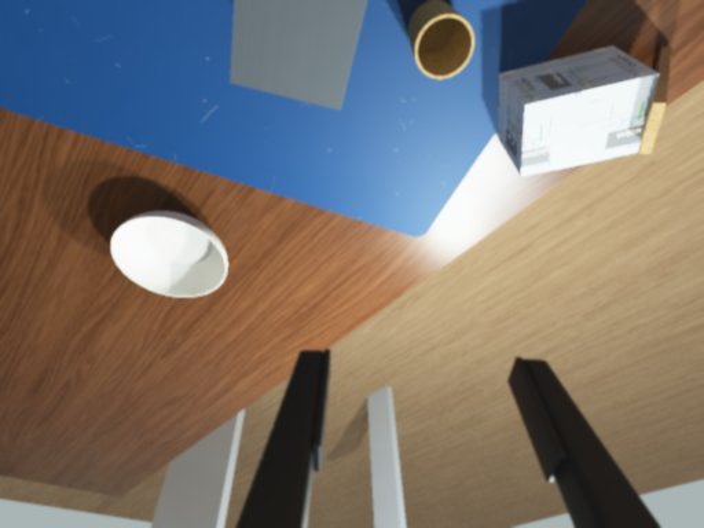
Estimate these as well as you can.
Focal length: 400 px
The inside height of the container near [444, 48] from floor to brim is 5.1cm.
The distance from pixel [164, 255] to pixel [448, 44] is 38.9cm.
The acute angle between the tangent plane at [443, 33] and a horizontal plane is 1°.
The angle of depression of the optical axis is 46°.
